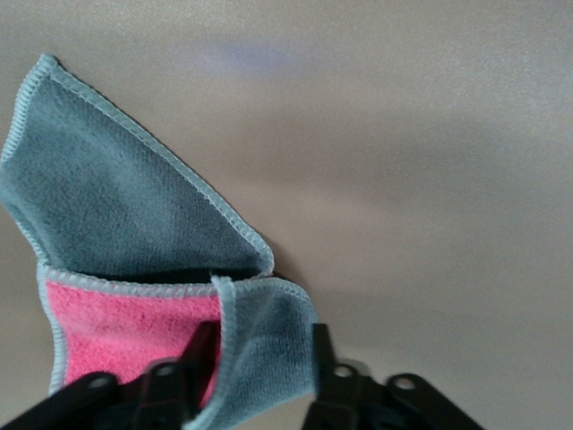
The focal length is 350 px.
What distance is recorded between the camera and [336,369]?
0.384ft

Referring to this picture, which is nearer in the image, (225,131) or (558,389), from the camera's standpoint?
(225,131)

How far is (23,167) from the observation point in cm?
14.3

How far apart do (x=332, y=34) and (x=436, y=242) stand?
0.353 ft

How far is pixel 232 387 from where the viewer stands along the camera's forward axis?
0.153 metres

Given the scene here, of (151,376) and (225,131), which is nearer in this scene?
(151,376)

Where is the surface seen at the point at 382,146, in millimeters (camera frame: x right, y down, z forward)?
(42, -31, 154)

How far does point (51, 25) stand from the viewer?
0.449 ft

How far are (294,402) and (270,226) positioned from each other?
0.390 ft

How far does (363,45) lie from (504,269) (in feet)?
0.431

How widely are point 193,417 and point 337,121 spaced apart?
13.0 cm

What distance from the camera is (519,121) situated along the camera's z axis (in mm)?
150

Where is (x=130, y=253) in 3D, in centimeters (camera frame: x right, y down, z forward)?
(-6.6, 1.6, 14.3)

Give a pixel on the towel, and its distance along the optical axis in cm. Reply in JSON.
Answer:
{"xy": [134, 242], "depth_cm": 14.4}

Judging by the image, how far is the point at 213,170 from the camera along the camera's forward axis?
159 millimetres

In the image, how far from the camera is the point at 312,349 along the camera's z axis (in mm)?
143

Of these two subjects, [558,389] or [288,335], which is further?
[558,389]

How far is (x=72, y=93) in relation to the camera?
5.70 inches
